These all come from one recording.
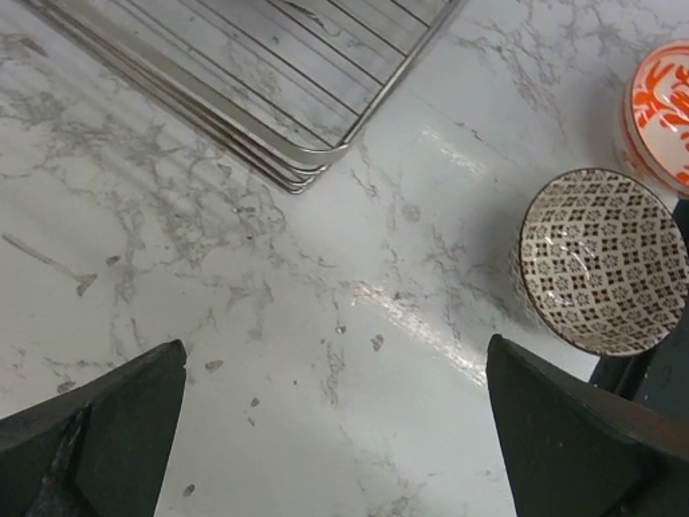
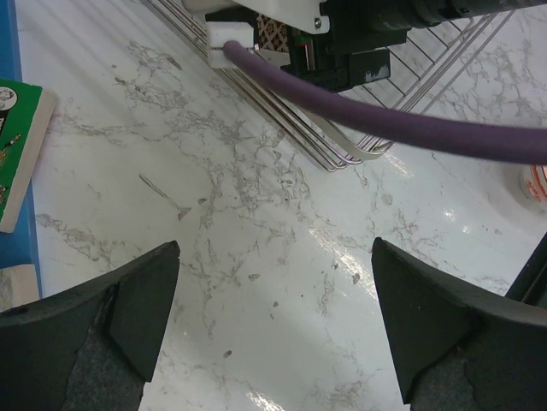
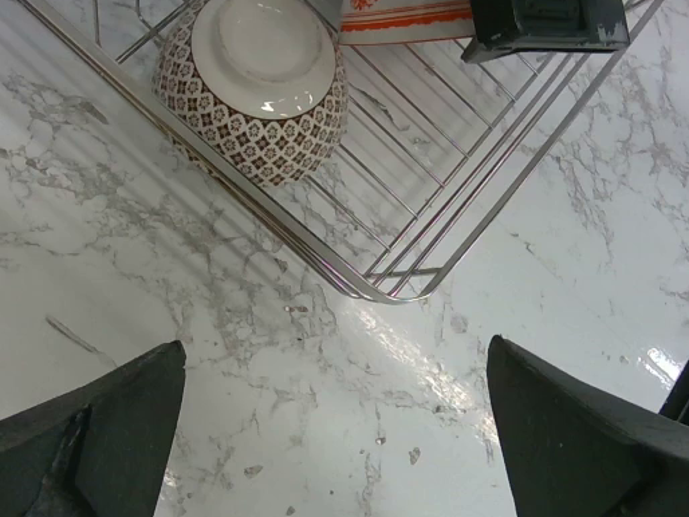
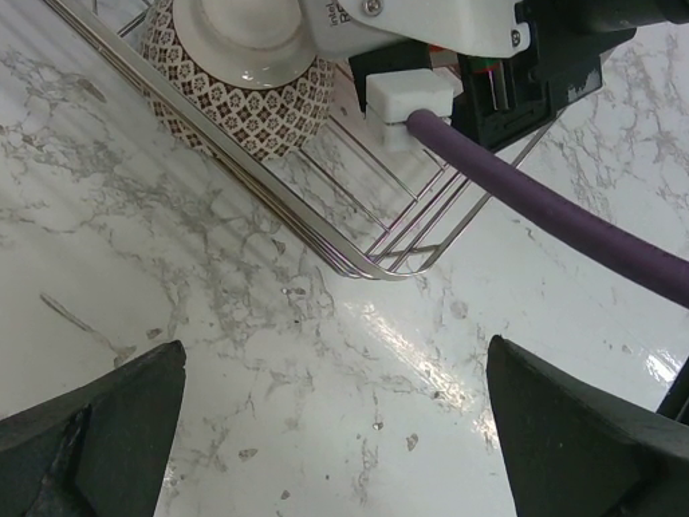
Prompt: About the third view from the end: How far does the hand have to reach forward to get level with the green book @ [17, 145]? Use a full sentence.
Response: The green book @ [17, 145] lies ahead of the gripper tips, along the gripper axis, by 0.139 m.

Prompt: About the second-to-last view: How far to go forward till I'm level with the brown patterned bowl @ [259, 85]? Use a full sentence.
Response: The approach-axis offset between the TCP and the brown patterned bowl @ [259, 85] is 0.159 m.

